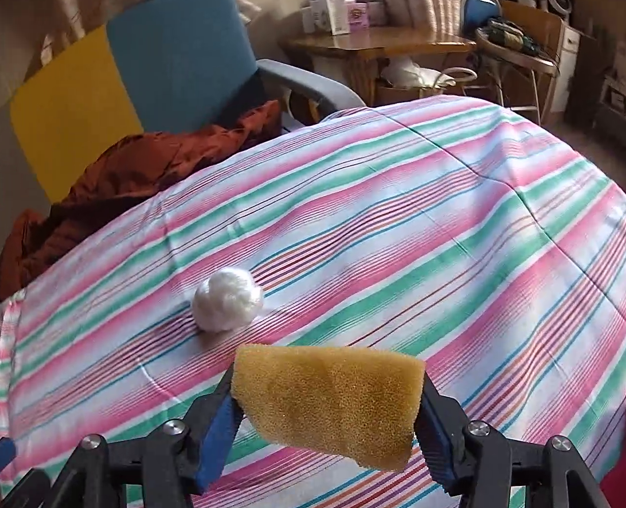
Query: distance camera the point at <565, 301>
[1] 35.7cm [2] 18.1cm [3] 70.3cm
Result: 2
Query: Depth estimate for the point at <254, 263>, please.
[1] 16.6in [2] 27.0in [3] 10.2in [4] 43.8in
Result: 3
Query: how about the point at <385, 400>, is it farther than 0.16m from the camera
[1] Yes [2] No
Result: 2
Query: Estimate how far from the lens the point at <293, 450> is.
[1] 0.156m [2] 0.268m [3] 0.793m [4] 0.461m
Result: 1
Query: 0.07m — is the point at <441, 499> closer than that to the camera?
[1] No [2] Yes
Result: 1
